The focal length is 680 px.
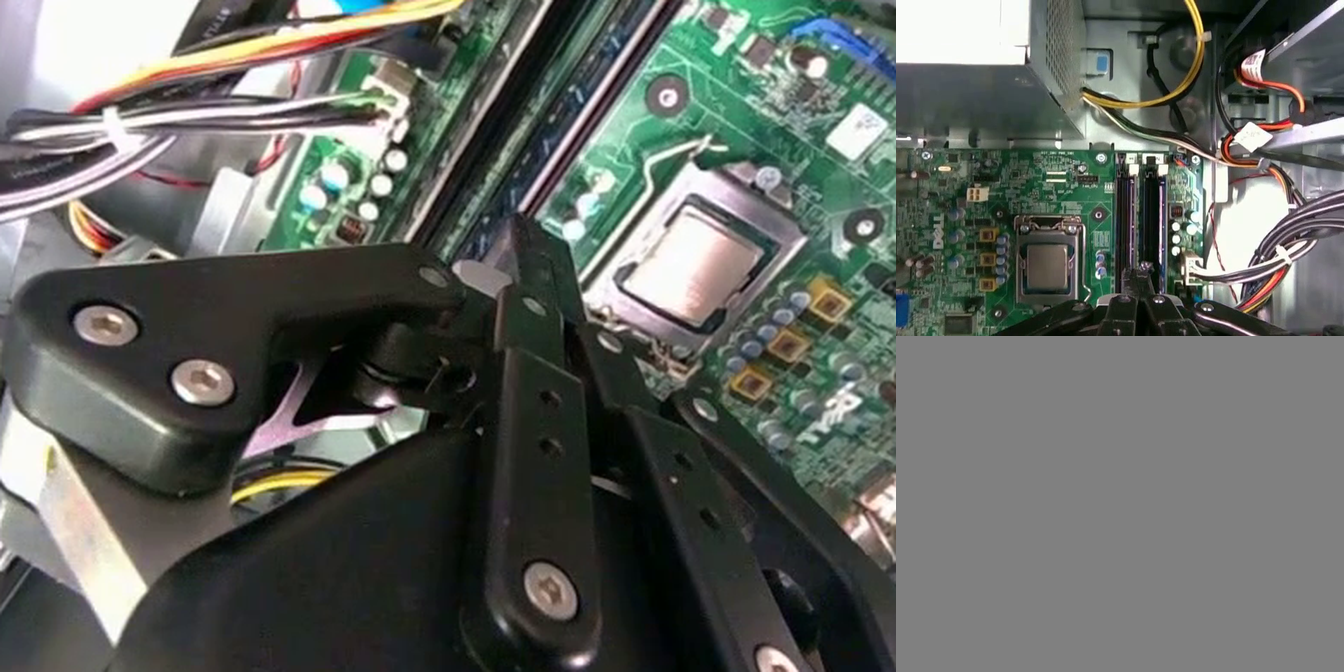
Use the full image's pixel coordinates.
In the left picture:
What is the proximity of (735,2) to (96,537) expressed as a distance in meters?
0.180

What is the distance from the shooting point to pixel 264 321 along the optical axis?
8.9 centimetres

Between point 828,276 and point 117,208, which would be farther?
point 117,208

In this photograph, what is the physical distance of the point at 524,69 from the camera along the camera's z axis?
17.7 centimetres

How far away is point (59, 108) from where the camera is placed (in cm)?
21.5

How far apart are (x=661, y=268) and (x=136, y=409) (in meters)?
0.169

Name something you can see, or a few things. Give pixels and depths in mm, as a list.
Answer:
- silver processor (694,266): 204 mm

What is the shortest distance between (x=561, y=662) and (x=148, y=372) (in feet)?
0.166

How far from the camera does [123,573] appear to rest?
6.9cm

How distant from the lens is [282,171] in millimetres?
213

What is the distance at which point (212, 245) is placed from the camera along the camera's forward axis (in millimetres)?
225

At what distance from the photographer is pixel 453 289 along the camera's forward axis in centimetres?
12.2

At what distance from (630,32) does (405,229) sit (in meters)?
0.080

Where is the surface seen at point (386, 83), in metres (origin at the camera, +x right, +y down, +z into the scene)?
(-0.015, -0.062, 0.165)

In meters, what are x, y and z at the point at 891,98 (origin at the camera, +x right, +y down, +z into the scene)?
(0.122, -0.065, 0.177)

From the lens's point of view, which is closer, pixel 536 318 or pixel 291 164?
pixel 536 318

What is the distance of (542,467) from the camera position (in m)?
0.081
